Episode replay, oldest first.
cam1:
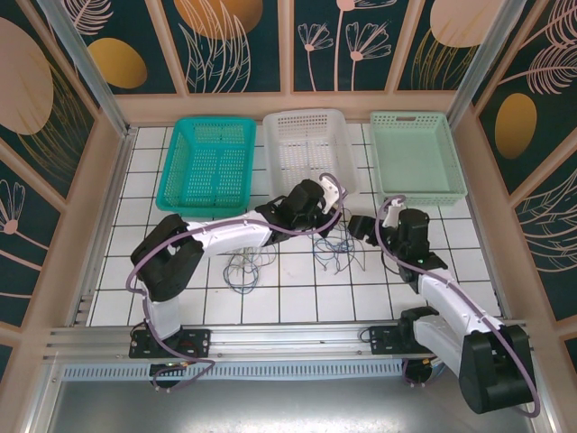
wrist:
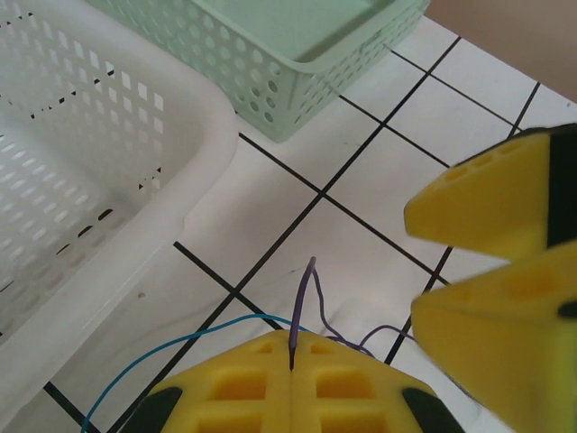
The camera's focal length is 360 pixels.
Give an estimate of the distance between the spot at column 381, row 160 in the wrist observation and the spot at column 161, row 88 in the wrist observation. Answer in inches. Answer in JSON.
{"answer_in": 7.5}
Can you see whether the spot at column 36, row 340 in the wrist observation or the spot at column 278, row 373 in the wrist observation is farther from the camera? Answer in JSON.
{"answer": "spot at column 36, row 340 in the wrist observation"}
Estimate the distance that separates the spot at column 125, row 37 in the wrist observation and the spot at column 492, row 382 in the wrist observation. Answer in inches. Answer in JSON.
{"answer_in": 7.5}
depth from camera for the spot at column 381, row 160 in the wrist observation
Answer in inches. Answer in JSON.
{"answer_in": 11.6}
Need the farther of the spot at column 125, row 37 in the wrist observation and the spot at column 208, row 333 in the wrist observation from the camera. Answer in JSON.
{"answer": "spot at column 208, row 333 in the wrist observation"}
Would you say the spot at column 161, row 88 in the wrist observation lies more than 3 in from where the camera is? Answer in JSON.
{"answer": true}
